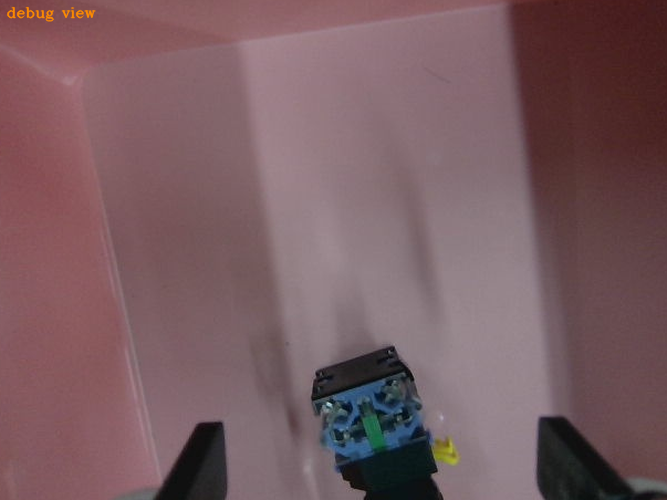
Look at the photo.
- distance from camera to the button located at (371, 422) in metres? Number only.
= 0.174
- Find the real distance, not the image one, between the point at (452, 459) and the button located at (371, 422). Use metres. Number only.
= 0.036
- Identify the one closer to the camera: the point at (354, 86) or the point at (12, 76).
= point at (12, 76)
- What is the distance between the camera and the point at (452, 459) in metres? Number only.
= 0.184
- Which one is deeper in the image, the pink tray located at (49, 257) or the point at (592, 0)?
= point at (592, 0)
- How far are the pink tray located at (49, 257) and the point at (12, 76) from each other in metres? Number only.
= 0.054
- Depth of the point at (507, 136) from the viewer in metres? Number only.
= 0.191
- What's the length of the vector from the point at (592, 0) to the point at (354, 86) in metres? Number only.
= 0.093
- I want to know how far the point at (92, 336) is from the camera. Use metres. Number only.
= 0.174
